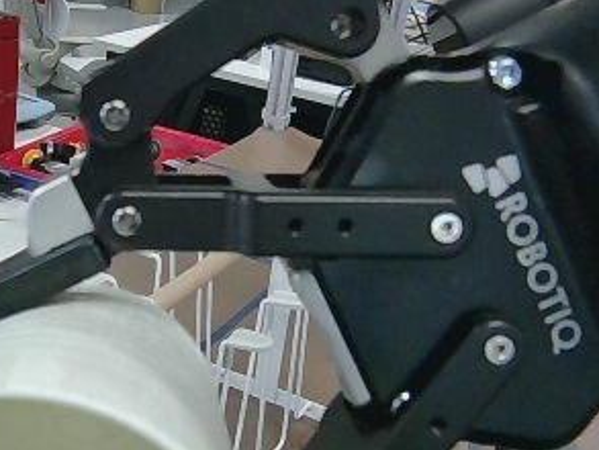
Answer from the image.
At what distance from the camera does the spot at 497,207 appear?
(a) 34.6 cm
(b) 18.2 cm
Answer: (b) 18.2 cm
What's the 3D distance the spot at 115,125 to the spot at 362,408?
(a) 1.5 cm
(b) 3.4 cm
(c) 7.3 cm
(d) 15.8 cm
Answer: (c) 7.3 cm
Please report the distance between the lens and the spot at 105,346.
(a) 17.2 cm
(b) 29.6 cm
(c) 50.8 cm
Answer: (a) 17.2 cm
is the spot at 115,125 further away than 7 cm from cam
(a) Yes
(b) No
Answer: (a) Yes
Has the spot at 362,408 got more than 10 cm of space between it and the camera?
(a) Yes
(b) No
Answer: (a) Yes
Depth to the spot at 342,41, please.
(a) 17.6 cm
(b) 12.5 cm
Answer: (a) 17.6 cm
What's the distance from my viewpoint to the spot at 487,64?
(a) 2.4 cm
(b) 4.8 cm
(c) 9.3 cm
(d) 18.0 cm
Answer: (d) 18.0 cm
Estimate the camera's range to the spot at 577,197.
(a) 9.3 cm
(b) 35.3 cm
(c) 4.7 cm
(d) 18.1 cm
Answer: (d) 18.1 cm
